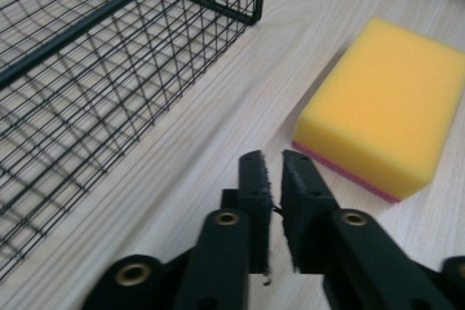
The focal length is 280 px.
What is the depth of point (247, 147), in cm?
16.9
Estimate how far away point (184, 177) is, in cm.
15.8
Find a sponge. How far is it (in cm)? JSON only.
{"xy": [382, 106], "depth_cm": 15.0}
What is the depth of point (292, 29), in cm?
22.5
